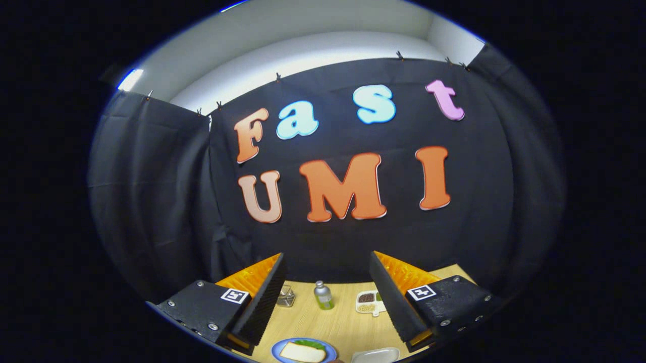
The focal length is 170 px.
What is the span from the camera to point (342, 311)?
48.2 cm

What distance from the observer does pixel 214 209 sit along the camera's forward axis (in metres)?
0.960

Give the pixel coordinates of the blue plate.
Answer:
(278,347)

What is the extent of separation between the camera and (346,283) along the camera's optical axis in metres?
0.768

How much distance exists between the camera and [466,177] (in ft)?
1.769

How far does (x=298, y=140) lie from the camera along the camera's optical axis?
73.4 centimetres

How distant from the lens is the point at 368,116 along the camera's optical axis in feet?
2.051

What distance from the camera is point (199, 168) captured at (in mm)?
916

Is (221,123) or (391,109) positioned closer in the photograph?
(391,109)

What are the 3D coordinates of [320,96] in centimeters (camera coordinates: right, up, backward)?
(-3.3, 50.0, -67.2)

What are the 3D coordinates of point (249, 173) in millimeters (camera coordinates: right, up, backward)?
(-440, 96, -858)

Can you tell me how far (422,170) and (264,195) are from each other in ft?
2.562

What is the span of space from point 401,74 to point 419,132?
1.207 feet

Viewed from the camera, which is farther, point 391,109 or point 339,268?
point 339,268

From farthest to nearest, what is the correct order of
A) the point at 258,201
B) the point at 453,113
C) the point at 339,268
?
1. the point at 258,201
2. the point at 339,268
3. the point at 453,113

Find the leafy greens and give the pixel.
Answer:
[312,344]

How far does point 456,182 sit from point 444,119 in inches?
12.72

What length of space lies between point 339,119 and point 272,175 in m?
0.452

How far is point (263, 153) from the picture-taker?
80.9cm
